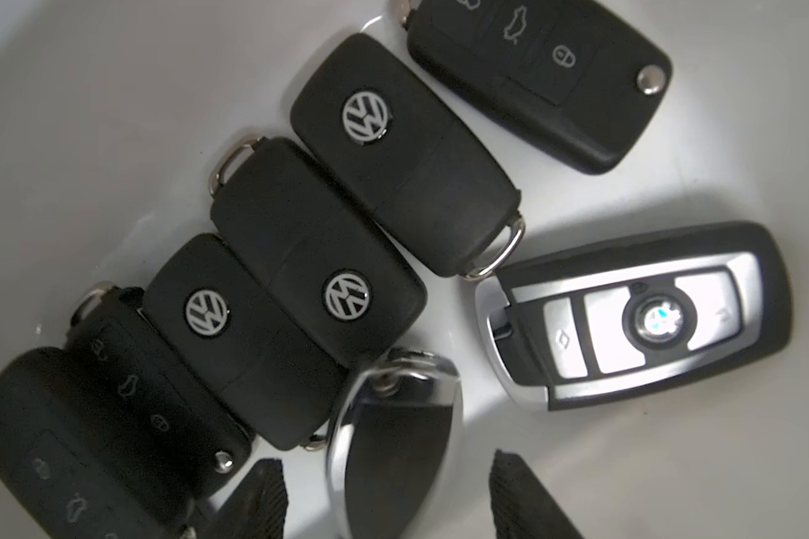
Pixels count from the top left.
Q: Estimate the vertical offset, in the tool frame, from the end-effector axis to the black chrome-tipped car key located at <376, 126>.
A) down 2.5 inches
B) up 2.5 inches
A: B
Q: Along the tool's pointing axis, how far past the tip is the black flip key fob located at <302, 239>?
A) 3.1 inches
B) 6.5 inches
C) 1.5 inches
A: C
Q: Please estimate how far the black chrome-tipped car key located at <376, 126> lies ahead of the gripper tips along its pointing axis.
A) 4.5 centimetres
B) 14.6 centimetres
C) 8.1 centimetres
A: A
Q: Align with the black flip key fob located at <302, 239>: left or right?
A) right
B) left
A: B
